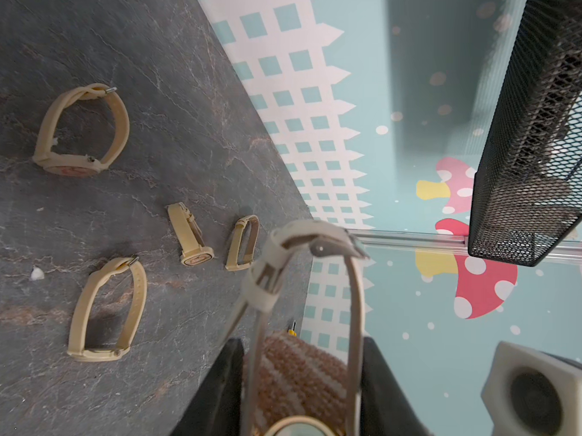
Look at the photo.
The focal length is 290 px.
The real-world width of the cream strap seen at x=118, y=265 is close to 0.052 m.
